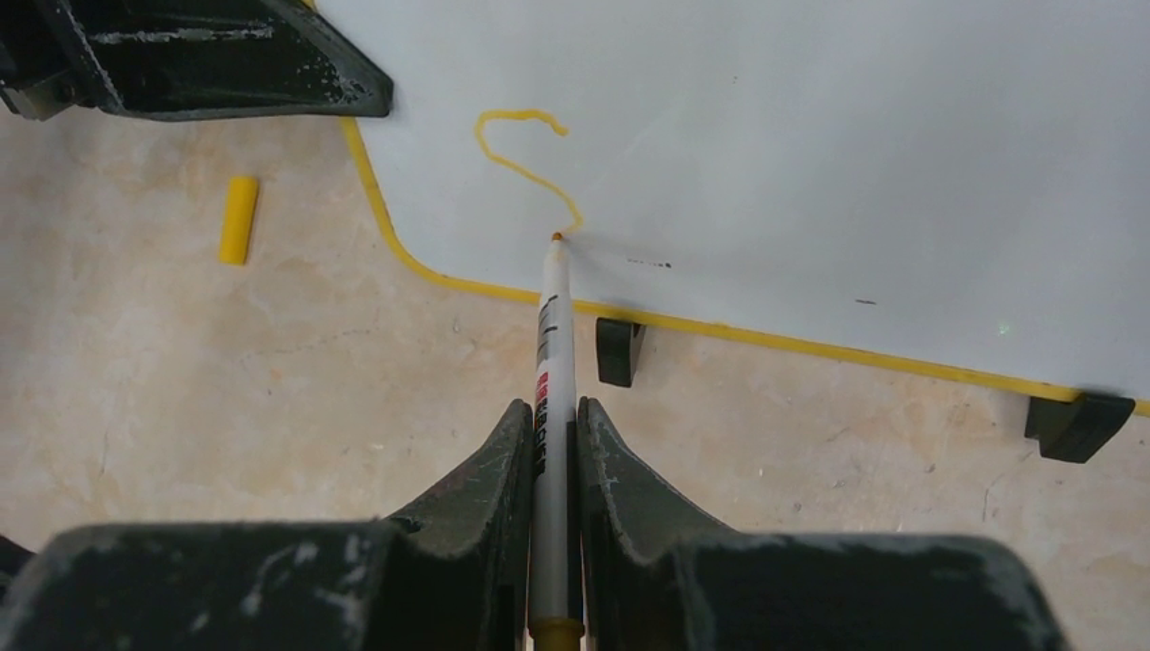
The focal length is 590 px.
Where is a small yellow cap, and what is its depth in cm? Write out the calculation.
Location: (246, 186)
Edges: (230, 262), (245, 176)
Span in pixels = √((245 - 230)² + (262 - 176)²) = 87 px
Actual span ≈ 4.2 cm
Distance = focal length · actual span / span in pixels = 590 · 4.2 / 87 = 28.5 cm
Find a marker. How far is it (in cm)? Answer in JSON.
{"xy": [556, 412], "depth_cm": 13.4}
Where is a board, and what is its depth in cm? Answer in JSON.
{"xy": [848, 170], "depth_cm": 15.5}
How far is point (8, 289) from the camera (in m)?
0.309
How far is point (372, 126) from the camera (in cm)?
19.1
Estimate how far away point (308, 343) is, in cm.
27.2
